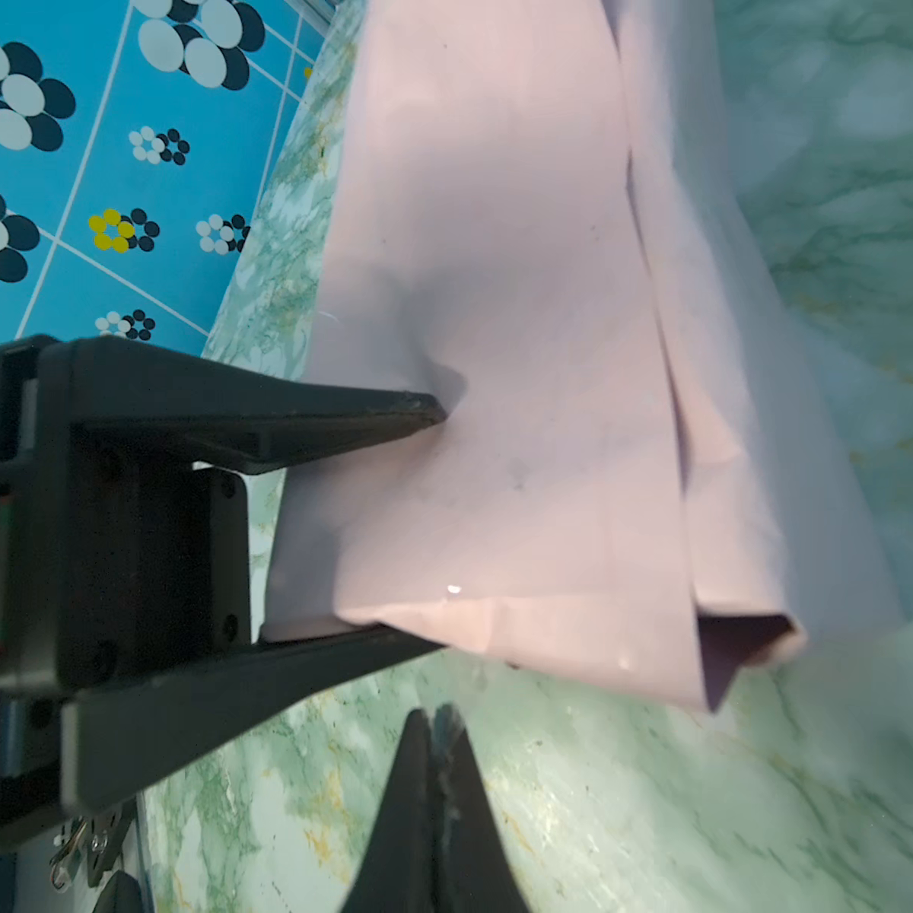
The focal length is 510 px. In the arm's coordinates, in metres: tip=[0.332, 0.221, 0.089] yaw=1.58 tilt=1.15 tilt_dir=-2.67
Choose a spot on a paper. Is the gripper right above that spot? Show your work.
Paper: at (596, 296)
Going straight down, the gripper lands at: (624, 730)
Gap right in the picture ≈ 0.050 m, ignoring height (the point only appears left of the landing spot because of the viewpoint)
Gap up in the picture ≈ 0.064 m
Picture right, in the arm's axes = (cos(yaw), sin(yaw)) = (cos(1.58), sin(1.58)) = (-0.009, 1.000)
Picture up, in the arm's axes = (-sin(yaw), cos(yaw)) = (-1.000, -0.009)
Move = gap right × picture right + gap up × picture up = 0.050 × (-0.009, 1.000) + 0.064 × (-1.000, -0.009) = (-0.064, 0.049) m
Goal = tip + move = (0.332, 0.221) + (-0.064, 0.049) = (0.268, 0.270) m
Length of the move = √((-0.064)² + 0.049²) = 0.081 m
Lined up (within 0.02 m)? 0.081 ≥ 0.02, so no
